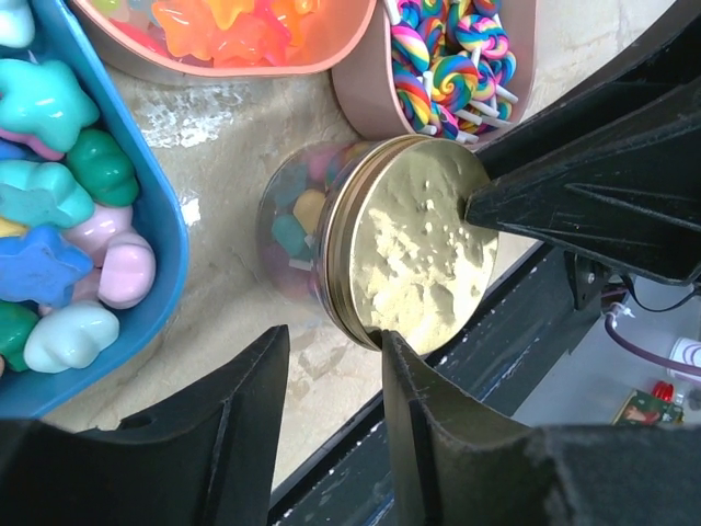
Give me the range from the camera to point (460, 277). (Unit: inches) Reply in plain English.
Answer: Point (460, 277) appears at a camera distance of 6.7 in.
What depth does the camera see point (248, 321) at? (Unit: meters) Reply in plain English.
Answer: In camera coordinates, point (248, 321) has a depth of 0.194 m.
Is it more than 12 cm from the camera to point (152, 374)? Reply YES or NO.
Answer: YES
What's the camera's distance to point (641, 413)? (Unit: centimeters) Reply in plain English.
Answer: From the viewpoint of this photo, point (641, 413) is 54.1 cm away.
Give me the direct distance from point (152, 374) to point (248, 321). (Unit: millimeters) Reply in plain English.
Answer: The 3D distance between point (152, 374) and point (248, 321) comes to 44 mm.
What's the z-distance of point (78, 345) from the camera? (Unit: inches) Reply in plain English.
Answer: The z-distance from the camera to point (78, 345) is 4.6 in.
